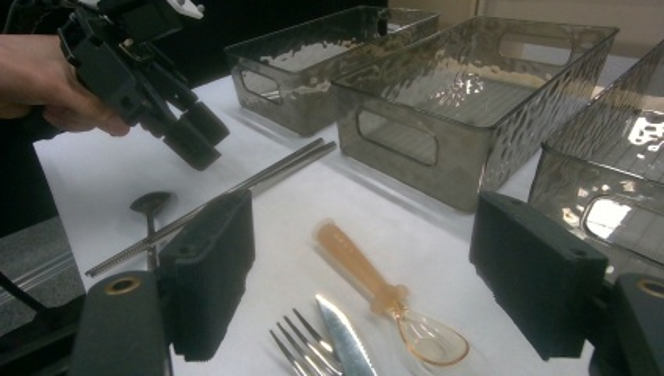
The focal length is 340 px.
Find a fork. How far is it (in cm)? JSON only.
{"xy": [312, 359], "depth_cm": 18.9}
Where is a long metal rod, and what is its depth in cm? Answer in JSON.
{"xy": [317, 149], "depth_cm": 36.1}
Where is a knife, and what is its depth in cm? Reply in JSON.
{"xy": [350, 348], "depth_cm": 18.9}
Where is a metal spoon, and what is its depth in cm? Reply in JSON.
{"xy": [147, 204], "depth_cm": 31.5}
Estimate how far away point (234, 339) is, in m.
0.204
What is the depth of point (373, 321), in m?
0.204
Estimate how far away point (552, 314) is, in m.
0.072
